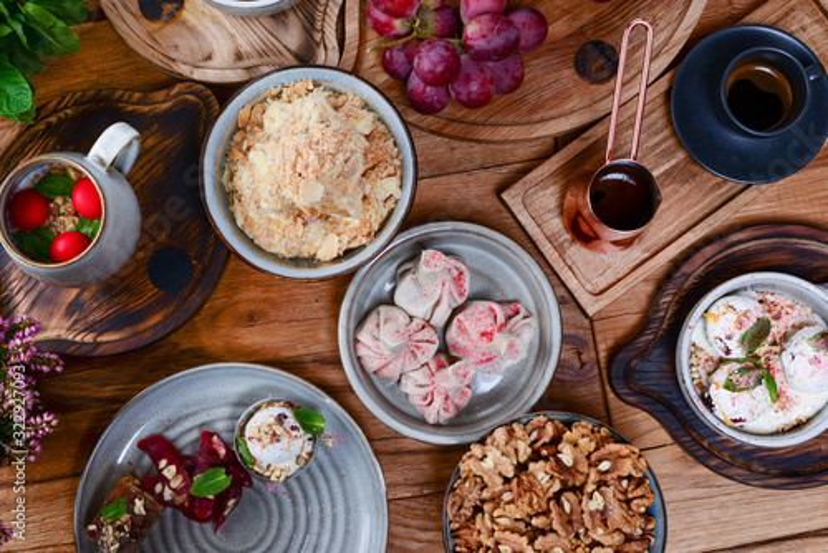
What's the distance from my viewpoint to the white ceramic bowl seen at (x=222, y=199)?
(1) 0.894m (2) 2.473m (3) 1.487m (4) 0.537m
4
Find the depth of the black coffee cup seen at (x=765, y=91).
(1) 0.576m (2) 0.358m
1
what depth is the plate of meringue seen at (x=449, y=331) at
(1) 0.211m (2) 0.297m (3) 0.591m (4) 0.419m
3
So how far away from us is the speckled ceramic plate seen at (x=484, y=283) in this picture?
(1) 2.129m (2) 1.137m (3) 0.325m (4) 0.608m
4
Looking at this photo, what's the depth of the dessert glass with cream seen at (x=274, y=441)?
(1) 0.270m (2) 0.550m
2
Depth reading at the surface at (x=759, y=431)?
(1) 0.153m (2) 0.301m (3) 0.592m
3
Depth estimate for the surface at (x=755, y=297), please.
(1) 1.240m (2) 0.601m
2
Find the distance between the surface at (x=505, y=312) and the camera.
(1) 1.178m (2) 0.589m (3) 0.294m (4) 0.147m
2
